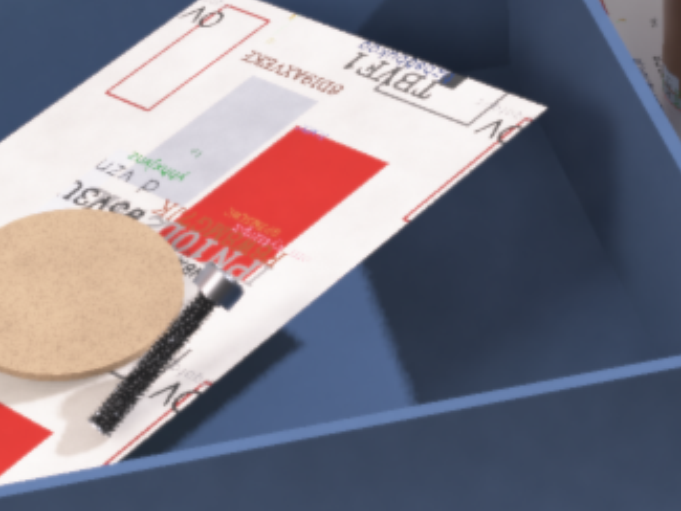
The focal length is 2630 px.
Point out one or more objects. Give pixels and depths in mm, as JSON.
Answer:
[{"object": "bolt", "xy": [168, 346], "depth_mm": 1009}]

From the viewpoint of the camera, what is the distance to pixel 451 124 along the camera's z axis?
3.689 feet

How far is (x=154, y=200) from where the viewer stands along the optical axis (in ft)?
3.710

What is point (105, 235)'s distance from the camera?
1093mm

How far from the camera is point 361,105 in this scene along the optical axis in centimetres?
115.1

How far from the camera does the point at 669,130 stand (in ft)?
3.583

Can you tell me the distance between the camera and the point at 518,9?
1312 millimetres

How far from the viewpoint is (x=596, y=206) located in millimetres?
1223

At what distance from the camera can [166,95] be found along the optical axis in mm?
1192
